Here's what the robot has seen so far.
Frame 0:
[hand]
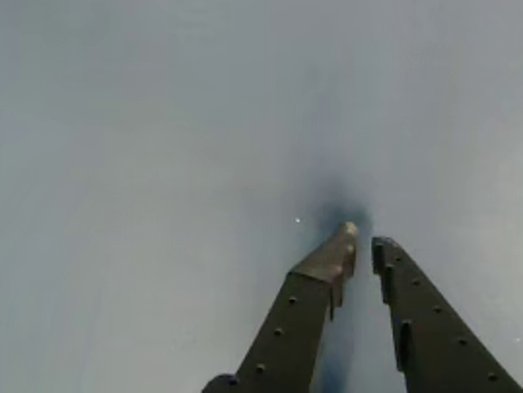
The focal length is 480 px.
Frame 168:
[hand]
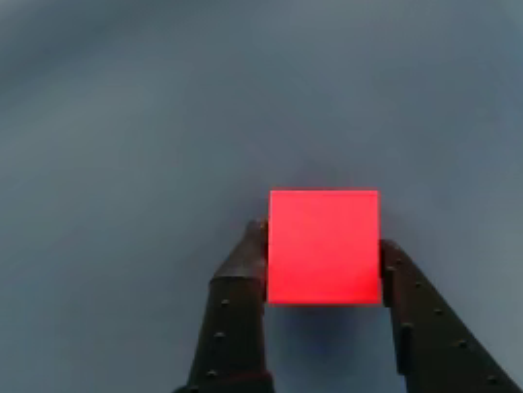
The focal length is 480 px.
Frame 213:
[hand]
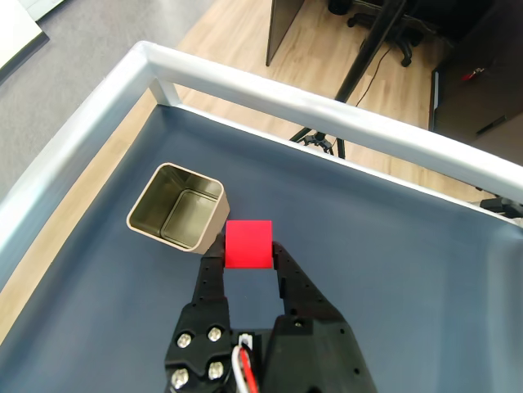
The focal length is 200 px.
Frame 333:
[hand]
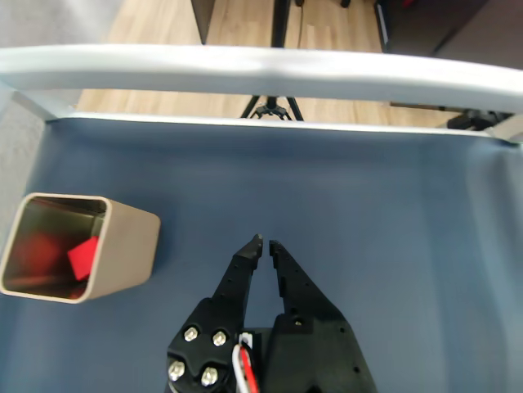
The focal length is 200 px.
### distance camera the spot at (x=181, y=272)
Close to 21.5 cm.

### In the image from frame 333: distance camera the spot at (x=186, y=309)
The depth is 20.8 cm.

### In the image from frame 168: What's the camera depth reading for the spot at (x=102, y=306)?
I'd estimate 16.3 cm.

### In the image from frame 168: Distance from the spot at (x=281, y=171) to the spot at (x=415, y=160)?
Around 4.5 cm, point to point.

